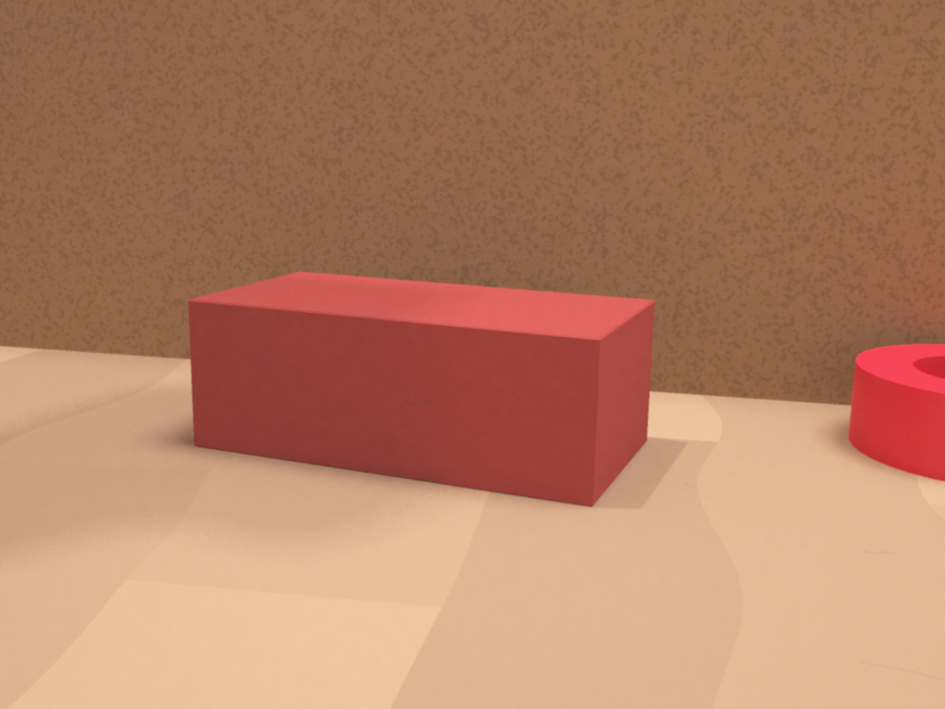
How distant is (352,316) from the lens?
0.224 m

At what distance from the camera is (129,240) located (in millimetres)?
326

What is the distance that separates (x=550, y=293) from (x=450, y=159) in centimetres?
6.5

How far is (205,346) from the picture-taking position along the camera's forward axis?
23.9 centimetres

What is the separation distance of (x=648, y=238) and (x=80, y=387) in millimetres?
159

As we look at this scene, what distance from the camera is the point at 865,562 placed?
0.619 feet

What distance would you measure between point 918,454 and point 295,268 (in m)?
0.175

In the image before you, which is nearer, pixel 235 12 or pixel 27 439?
pixel 27 439

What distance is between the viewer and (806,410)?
0.285 metres

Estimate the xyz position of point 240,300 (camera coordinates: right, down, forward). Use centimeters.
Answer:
(-5.1, -1.2, 23.8)

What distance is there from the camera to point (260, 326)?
0.763ft

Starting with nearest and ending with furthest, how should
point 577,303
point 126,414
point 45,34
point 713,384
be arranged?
1. point 577,303
2. point 126,414
3. point 713,384
4. point 45,34

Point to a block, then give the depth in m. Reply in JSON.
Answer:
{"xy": [426, 380], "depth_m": 0.220}

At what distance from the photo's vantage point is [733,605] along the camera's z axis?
0.171m

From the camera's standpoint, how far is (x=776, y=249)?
286 mm

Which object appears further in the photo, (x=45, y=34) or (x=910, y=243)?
(x=45, y=34)

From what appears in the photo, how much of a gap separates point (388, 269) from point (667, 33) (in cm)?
9.9

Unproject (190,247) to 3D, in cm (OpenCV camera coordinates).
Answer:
(-8.4, -3.2, 32.2)
